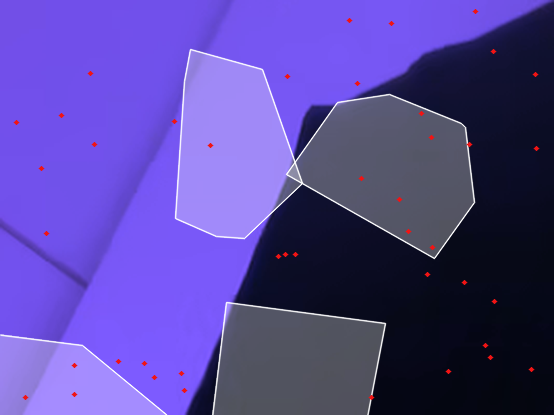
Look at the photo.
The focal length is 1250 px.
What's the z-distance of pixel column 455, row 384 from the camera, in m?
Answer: approximately 0.563 metres
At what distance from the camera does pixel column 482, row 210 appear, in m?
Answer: approximately 0.635 metres
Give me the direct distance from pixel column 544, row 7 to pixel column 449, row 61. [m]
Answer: approximately 0.070 metres
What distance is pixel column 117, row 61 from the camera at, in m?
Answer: approximately 1.063 metres
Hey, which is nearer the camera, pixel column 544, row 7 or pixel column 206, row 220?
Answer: pixel column 544, row 7
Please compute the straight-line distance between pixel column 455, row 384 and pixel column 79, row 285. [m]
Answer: approximately 0.497 metres
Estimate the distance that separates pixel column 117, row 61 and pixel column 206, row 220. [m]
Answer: approximately 0.229 metres
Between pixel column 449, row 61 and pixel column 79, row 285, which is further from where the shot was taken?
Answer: pixel column 79, row 285
